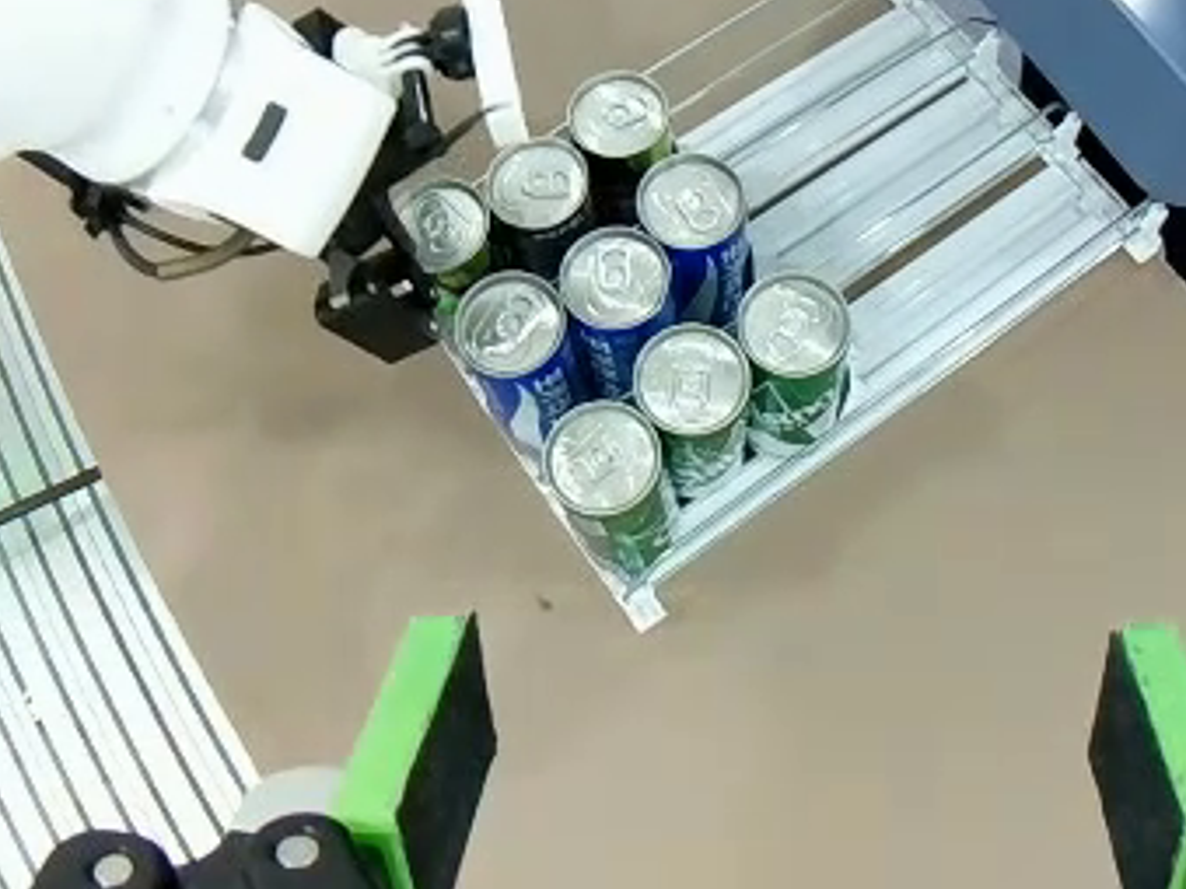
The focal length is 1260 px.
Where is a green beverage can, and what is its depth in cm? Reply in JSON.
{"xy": [606, 463], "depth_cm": 54.0}
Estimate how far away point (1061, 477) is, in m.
0.682
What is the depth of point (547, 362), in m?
0.559
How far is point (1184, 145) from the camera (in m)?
0.478
